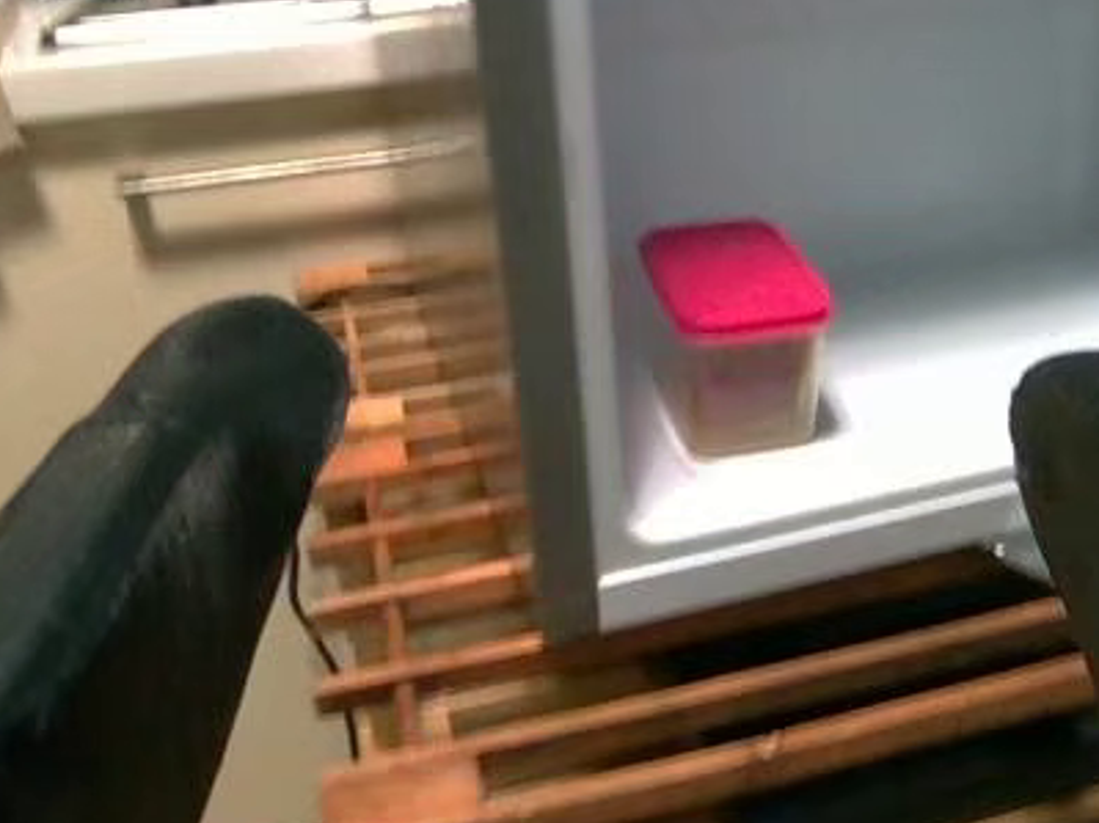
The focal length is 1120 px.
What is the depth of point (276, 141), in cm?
74.6
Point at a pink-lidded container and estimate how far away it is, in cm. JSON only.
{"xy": [745, 301], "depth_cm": 43.7}
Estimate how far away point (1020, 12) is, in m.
0.58
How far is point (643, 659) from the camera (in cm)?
42.1
